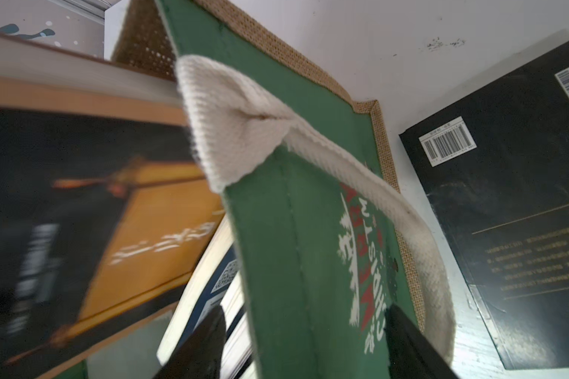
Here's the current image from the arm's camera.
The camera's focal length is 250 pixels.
Question: The book seen at (538, 161) is to the right of the end effector, true?
Answer: Yes.

Question: Before grasping the barcode seen at (568, 79), what lateral and vertical alignment move is needed?
Answer: Right 199 millimetres, up 63 millimetres.

Question: Ignoring left-right and up-down, how far ahead of the fingers along the gripper's pointing direction is the barcode seen at (568, 79)?
Answer: Around 141 millimetres.

